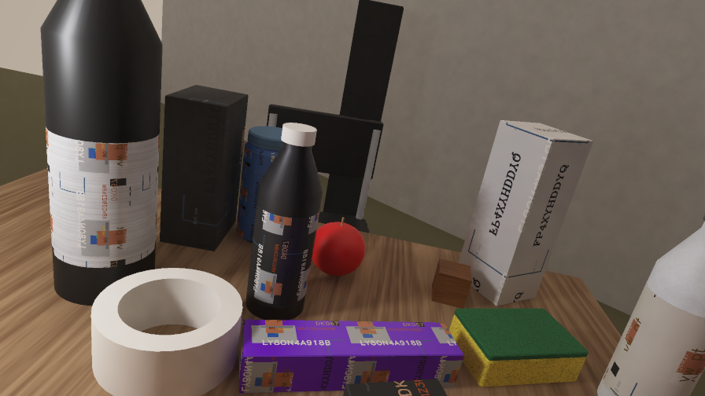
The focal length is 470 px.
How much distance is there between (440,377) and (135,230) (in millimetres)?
297

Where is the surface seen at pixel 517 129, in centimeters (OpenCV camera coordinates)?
(18.2, -7.6, 51.9)

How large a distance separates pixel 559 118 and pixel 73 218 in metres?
2.574

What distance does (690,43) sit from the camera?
2.135 meters

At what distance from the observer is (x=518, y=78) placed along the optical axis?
2.641m

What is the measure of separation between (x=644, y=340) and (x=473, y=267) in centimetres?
21.5

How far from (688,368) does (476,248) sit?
24.4 cm

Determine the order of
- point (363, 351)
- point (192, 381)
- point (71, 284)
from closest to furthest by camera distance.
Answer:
1. point (192, 381)
2. point (363, 351)
3. point (71, 284)

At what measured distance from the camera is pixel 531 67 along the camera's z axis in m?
2.586

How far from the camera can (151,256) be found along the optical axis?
0.455m

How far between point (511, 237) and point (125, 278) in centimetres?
39.4

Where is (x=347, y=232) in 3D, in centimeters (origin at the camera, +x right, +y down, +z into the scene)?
(-0.6, 4.0, 53.1)

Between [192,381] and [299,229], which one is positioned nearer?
[192,381]

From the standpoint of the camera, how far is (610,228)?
2.474m

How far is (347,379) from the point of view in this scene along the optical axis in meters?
0.380

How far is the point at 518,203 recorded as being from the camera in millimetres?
520

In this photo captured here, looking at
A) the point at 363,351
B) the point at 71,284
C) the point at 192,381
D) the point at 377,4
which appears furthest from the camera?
the point at 377,4

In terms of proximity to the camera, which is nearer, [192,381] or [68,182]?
[192,381]

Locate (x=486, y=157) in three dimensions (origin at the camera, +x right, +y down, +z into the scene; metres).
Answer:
(0.808, -0.244, 2.836)

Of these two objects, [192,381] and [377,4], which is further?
[377,4]

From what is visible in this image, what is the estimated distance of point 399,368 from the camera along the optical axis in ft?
1.273

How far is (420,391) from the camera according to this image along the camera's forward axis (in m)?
0.295

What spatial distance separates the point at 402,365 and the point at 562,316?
270mm
